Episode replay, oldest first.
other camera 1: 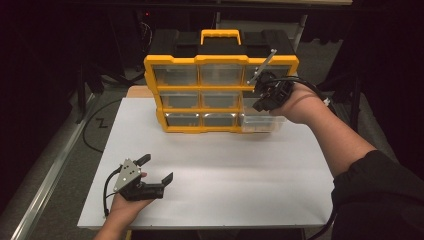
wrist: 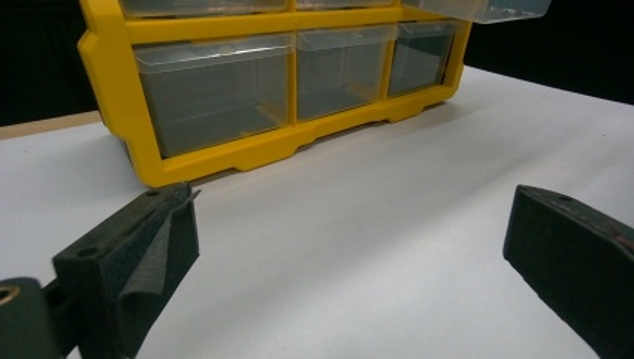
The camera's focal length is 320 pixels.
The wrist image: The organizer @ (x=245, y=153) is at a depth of twenty-seven centimetres.
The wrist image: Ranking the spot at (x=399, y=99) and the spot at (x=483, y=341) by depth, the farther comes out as the spot at (x=399, y=99).
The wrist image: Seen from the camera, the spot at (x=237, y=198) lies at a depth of twenty-five centimetres.
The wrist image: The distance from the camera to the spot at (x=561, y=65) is sixty-nine centimetres.
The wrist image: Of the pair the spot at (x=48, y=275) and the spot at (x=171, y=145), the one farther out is the spot at (x=171, y=145).
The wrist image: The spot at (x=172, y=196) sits eight centimetres from the camera.
